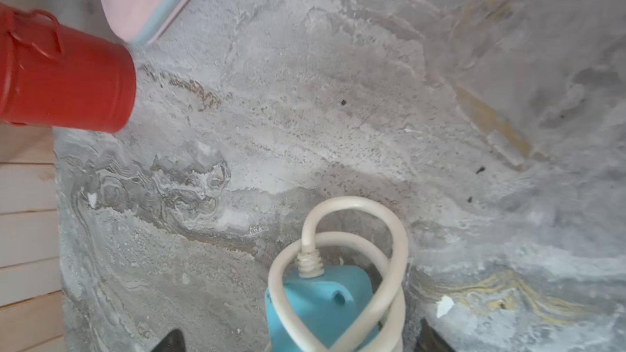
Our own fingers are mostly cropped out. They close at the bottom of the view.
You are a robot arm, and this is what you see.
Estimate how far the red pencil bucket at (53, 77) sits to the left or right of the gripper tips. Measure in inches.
8.4 in to the left
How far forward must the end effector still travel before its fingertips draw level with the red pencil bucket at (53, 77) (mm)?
194 mm
